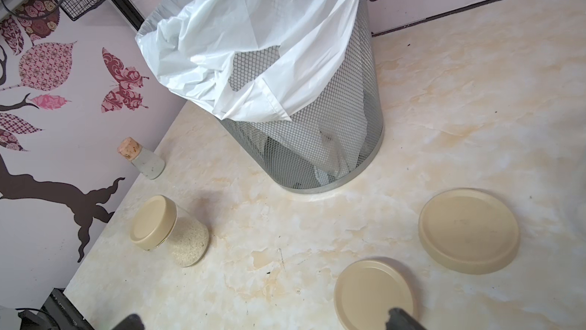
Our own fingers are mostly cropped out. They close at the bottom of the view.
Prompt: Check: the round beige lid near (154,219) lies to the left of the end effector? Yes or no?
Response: Yes.

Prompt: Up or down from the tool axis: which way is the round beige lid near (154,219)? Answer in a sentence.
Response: In the gripper's frame, pointing straight at the round beige lid near (154,219) requires the gripper to move down.

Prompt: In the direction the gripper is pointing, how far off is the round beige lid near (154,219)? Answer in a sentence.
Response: Along where the gripper points, the separation between its tips and the round beige lid near (154,219) is 0.262 m.

